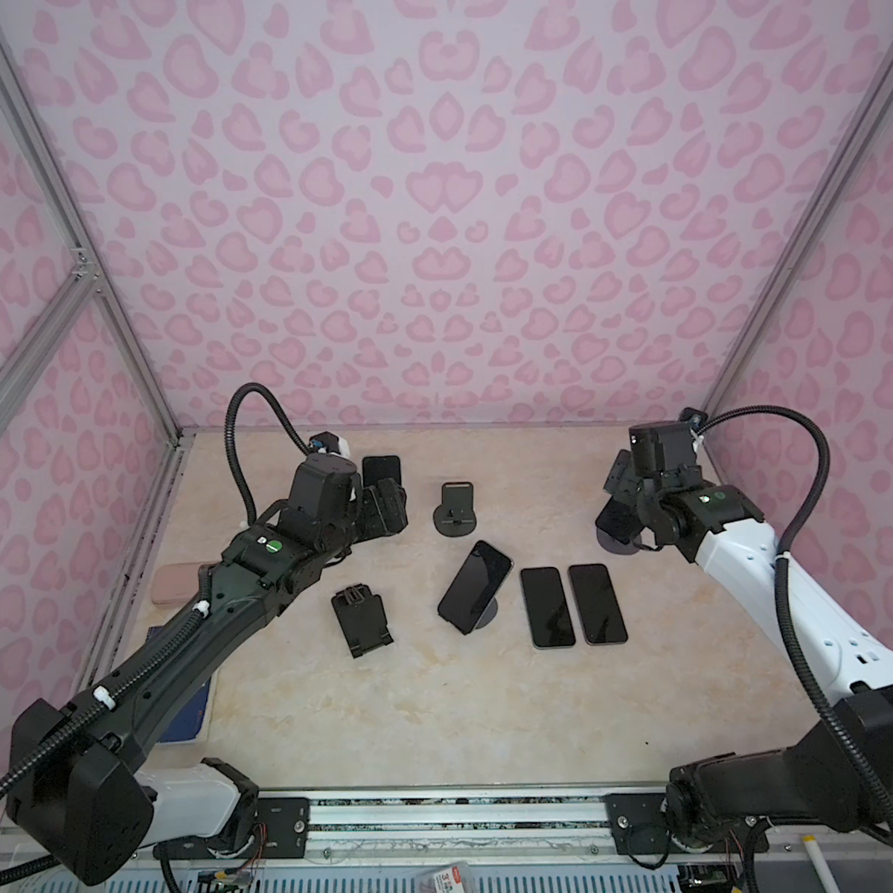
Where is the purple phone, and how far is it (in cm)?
(546, 604), 95.2 cm
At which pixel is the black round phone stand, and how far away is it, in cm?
(454, 519), 102.3 cm
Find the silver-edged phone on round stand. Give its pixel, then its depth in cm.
(598, 612), 94.7 cm
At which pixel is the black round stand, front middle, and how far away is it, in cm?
(490, 617), 94.6 cm
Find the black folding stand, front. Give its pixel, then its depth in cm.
(360, 612), 86.5 cm
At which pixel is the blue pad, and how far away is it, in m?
(196, 719), 0.820 m
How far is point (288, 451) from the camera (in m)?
1.197
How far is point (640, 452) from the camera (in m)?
0.649
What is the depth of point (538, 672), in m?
0.891
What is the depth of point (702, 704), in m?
0.855
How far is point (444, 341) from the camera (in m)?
1.099
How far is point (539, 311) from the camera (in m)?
1.055
